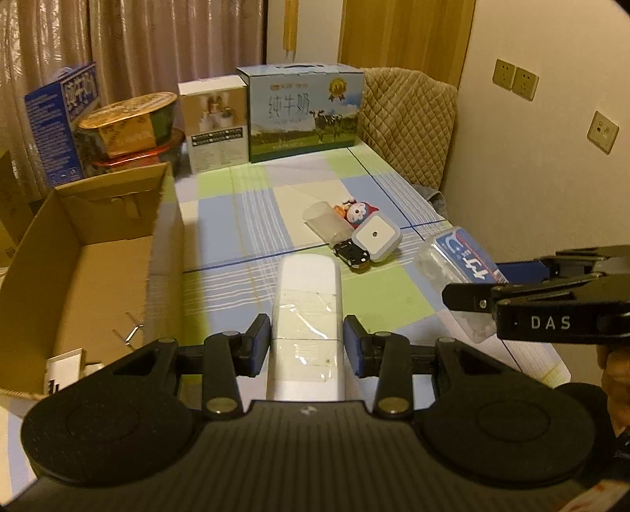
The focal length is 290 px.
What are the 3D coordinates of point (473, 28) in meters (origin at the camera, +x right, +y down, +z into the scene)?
(0.573, -0.765, 0.682)

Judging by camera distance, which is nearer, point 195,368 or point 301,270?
point 195,368

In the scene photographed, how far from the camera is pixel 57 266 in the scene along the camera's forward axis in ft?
1.062

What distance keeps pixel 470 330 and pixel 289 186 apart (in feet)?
1.502

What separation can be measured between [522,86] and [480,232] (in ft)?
1.821

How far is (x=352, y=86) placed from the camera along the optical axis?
0.594 meters

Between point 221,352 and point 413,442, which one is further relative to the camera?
point 221,352

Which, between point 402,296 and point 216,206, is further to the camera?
point 216,206

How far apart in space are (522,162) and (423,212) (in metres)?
0.524

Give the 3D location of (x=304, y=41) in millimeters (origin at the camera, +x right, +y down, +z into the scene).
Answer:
(-15, -717, 834)

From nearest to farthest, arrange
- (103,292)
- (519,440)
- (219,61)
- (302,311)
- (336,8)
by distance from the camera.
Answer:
1. (519,440)
2. (302,311)
3. (103,292)
4. (336,8)
5. (219,61)

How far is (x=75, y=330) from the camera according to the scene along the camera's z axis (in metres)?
0.302

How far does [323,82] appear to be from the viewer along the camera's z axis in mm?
559

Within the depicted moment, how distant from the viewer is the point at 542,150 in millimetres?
635

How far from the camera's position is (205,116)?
51.1cm

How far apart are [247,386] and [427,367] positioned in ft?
0.826

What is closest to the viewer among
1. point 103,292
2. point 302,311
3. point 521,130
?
point 302,311

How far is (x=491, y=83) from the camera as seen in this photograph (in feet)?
2.361

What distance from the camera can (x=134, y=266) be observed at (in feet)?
1.302

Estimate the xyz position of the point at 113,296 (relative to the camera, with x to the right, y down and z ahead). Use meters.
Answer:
(-0.282, 0.069, 0.353)

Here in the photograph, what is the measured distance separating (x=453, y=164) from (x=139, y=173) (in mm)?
1052

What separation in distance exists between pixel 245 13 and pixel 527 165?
1.412 metres

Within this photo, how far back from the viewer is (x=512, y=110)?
0.688 meters
